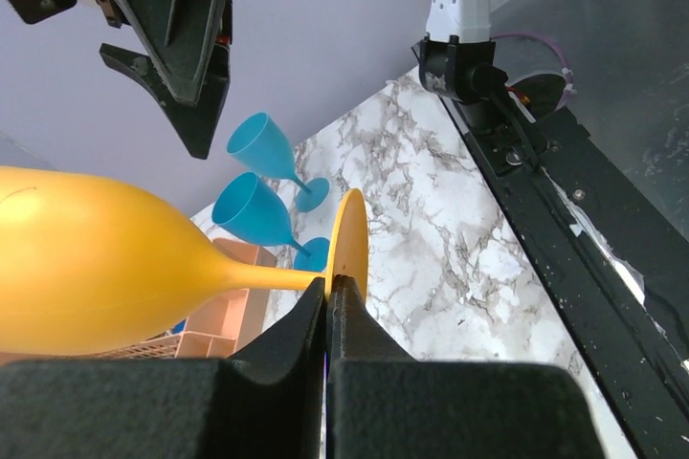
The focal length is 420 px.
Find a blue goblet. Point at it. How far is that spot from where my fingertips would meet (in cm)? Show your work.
Where the fingertips would meet: at (331, 287), depth: about 14.9 cm
Blue goblet: at (258, 145), depth: about 60.9 cm
Forward = object depth - fingertip depth = 60.9 - 14.9 = 46.0 cm
Right of the fingertips: about -12.9 cm
Down from the fingertips: about -14.9 cm
Distance = sqrt(forward^2 + right^2 + down^2) = sqrt(46.0^2 + (-12.9)^2 + (-14.9)^2) = 50.0 cm
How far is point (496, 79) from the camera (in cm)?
48.9
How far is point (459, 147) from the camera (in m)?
0.597
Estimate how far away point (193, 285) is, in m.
0.164
